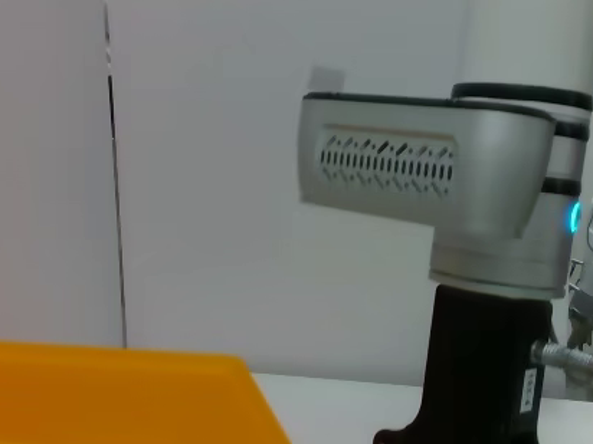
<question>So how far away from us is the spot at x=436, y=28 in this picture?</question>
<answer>About 696 mm from the camera.</answer>
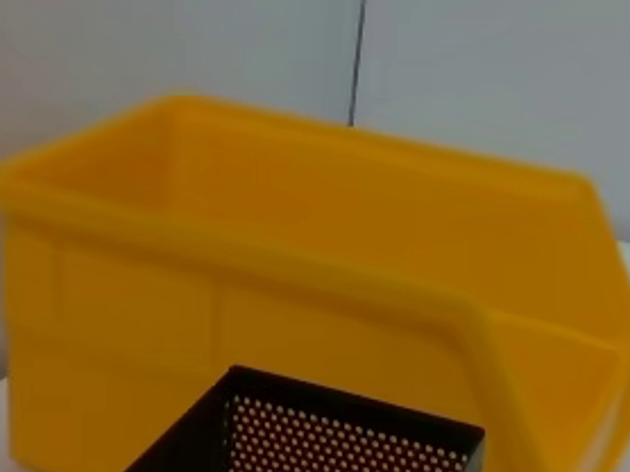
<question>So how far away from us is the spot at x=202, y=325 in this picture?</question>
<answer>About 449 mm from the camera.</answer>
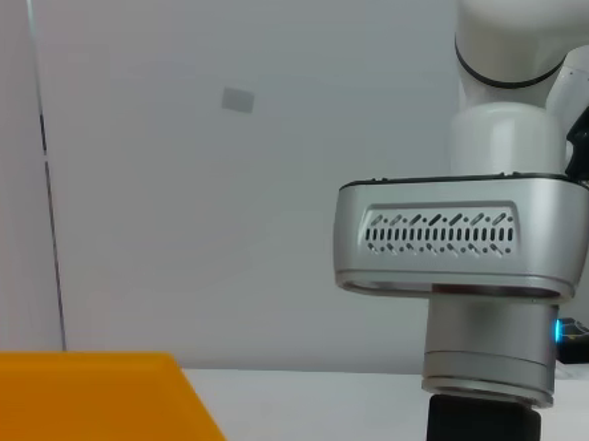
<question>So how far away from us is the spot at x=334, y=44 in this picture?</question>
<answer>About 720 mm from the camera.</answer>
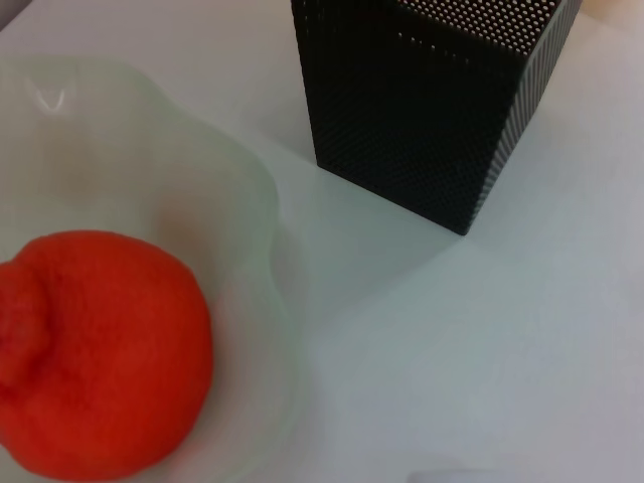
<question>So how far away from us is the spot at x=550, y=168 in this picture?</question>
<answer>About 256 mm from the camera.</answer>
